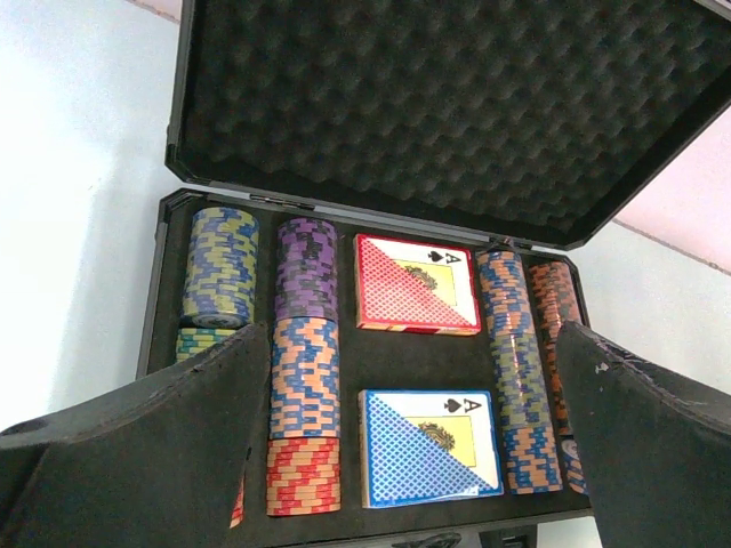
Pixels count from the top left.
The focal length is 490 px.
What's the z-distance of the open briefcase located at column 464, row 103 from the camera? 314 millimetres.
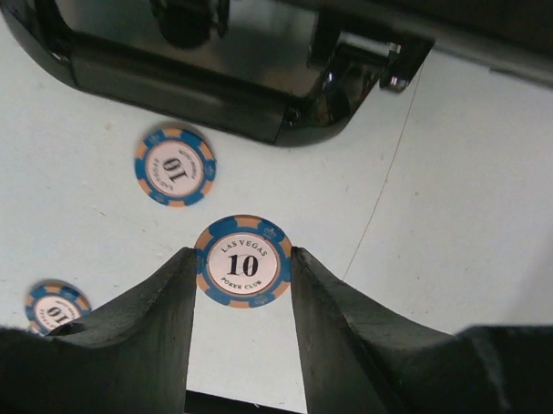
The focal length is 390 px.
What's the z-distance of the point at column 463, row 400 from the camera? 40 millimetres.
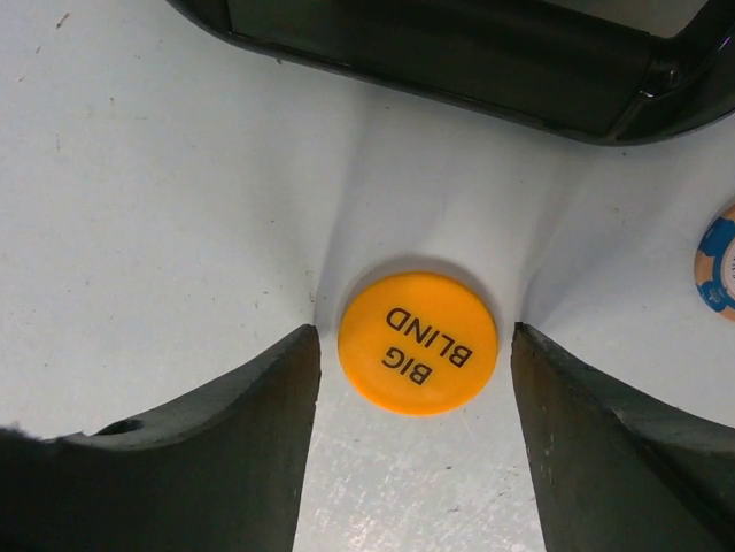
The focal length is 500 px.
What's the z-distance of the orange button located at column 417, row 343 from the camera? 147 millimetres.
